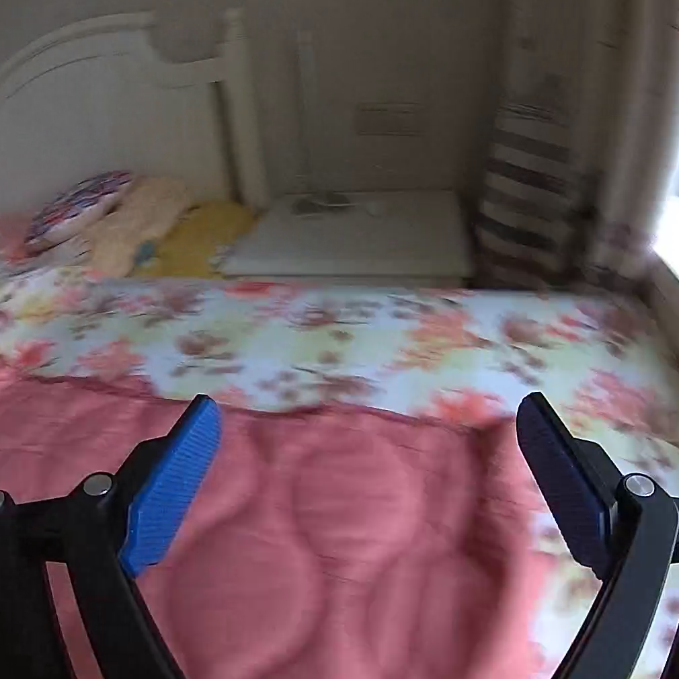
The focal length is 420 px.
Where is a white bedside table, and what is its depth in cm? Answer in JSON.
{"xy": [360, 243], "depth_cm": 87.5}
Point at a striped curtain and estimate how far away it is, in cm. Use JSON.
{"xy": [534, 196], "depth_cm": 72.6}
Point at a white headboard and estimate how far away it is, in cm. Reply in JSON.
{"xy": [97, 102], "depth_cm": 100.4}
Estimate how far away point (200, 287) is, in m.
0.507
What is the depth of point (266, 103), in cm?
101.2
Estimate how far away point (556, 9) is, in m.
0.549
